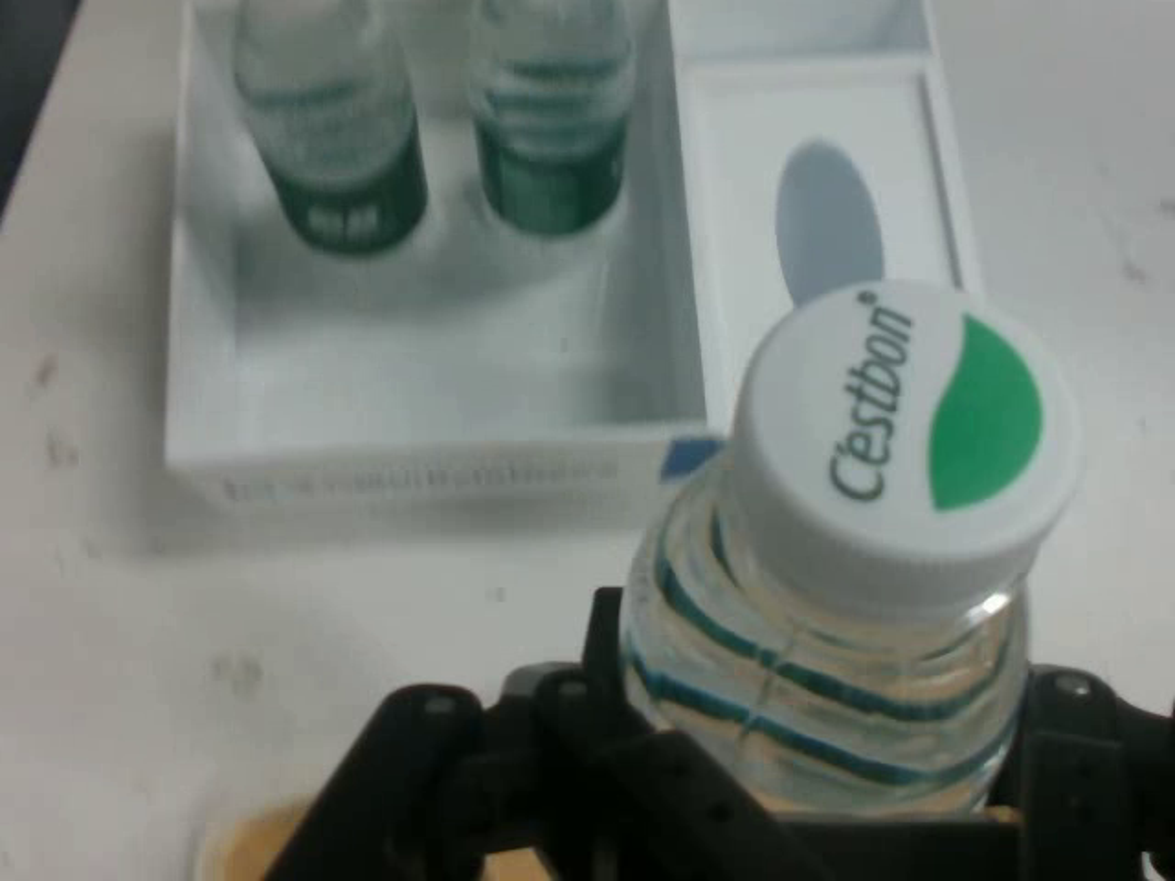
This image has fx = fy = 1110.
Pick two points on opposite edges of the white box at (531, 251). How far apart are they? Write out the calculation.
True span ≈ 29.9 cm
Opposite edges: (173, 255), (971, 247)
Span in the image = √((971 - 173)² + (255 - 247)²) = 798 px
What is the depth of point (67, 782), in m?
0.43
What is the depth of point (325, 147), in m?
0.40
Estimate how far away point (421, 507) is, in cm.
46.9
